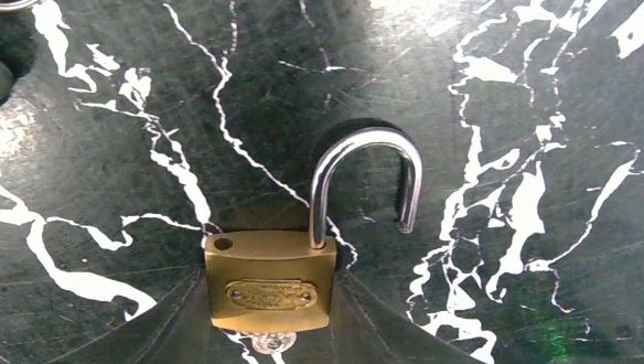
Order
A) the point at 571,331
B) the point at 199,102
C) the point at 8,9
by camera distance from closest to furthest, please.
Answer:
the point at 8,9
the point at 199,102
the point at 571,331

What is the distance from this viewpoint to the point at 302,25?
0.110 m

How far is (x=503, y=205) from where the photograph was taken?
0.470 feet

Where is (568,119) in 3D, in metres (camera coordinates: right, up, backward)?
(0.063, 0.016, -0.130)

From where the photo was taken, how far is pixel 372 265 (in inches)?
5.92

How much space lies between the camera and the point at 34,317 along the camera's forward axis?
0.148 metres

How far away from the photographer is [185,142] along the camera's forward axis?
0.398 ft

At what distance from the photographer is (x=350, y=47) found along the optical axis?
0.372 ft

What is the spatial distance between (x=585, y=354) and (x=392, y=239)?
101 millimetres

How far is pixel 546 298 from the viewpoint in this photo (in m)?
0.167

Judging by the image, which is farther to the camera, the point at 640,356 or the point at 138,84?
the point at 640,356

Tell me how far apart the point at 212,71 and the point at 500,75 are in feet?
0.226

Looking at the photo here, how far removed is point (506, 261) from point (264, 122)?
3.54 inches

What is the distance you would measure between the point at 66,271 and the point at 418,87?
11.5 centimetres

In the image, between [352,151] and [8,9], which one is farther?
[352,151]

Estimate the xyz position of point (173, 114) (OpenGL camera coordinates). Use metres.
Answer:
(-0.037, 0.017, -0.117)

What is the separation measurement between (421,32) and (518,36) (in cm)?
2.3

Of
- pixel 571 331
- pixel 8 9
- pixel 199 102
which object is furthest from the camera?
pixel 571 331

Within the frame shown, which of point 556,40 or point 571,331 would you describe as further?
point 571,331

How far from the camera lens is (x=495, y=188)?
139mm

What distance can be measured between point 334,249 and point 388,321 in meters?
0.037

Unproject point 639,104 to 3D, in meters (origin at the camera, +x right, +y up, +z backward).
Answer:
(0.080, 0.019, -0.130)

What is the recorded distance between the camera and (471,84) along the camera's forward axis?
122 mm
